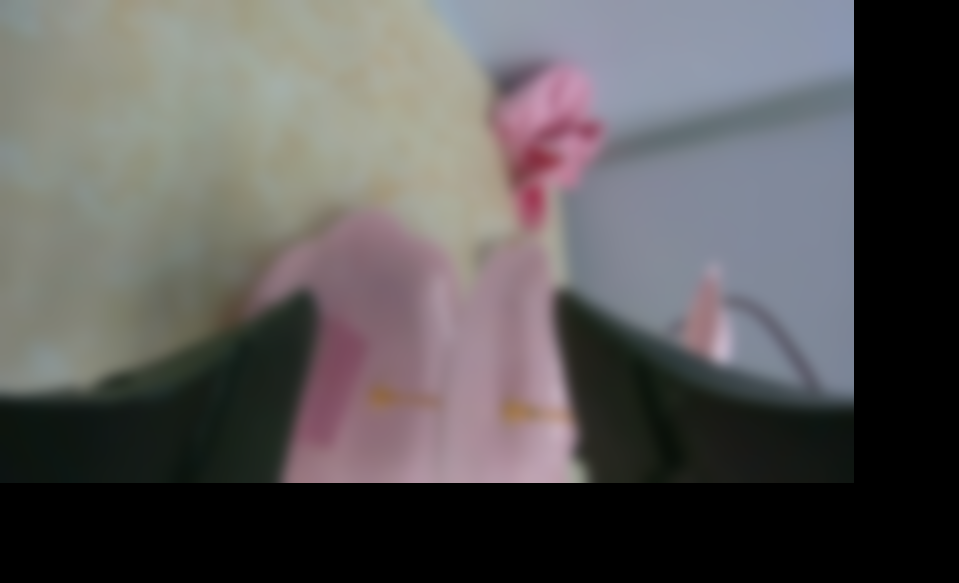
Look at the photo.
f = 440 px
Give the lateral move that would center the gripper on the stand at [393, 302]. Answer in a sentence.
Taken left-right from the claw, the stand at [393, 302] is located 1.3 in to the left.
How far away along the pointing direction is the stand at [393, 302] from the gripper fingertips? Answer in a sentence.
The forward distance from the fingertips along the tool axis to the stand at [393, 302] is 4.0 in.
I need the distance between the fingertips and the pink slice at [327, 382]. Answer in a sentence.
From the fingertips, the distance to the pink slice at [327, 382] comes to 4.8 in.
